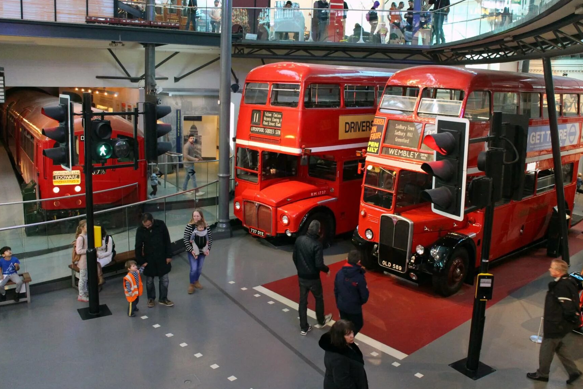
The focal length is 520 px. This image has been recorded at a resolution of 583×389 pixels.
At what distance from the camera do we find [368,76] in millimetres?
13708

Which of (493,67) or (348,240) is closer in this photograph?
(348,240)

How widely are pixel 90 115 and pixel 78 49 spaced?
10.7 metres

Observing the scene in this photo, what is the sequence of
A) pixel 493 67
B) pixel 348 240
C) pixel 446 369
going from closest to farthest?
pixel 446 369
pixel 348 240
pixel 493 67

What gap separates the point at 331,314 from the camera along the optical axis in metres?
8.97

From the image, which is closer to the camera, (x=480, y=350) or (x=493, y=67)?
(x=480, y=350)

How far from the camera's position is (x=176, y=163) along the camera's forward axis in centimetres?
1567

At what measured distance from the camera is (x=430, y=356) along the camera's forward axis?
7.89 m

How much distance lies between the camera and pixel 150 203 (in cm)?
1180

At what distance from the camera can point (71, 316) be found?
8.85 meters

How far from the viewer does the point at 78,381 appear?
700 centimetres

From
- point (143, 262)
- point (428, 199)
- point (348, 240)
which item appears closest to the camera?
point (428, 199)

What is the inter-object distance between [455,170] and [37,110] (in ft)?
49.3

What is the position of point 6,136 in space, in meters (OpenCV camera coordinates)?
(-13.43, -2.73, 24.76)

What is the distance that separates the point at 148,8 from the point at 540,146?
40.8 ft

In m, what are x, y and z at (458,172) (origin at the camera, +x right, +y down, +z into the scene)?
(2.01, -0.26, 6.25)

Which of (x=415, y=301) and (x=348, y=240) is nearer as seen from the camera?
(x=415, y=301)

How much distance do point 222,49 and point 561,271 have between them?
368 inches

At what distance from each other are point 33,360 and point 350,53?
15482 mm

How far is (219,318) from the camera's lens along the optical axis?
8955 mm

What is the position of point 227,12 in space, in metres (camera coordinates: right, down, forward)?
(-1.58, -4.45, 12.75)

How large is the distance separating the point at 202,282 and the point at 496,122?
21.0 feet

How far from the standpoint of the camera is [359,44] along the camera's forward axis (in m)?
18.1
